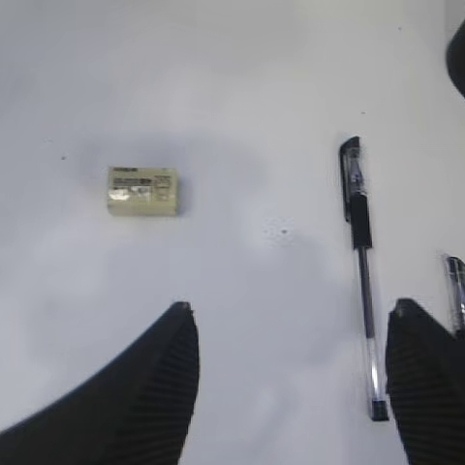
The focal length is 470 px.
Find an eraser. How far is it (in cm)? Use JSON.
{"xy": [143, 190], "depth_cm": 23.2}
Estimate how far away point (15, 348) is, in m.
0.20
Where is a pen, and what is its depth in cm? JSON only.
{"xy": [361, 252], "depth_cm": 25.3}
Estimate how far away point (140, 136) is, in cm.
25.7
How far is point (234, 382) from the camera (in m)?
0.22
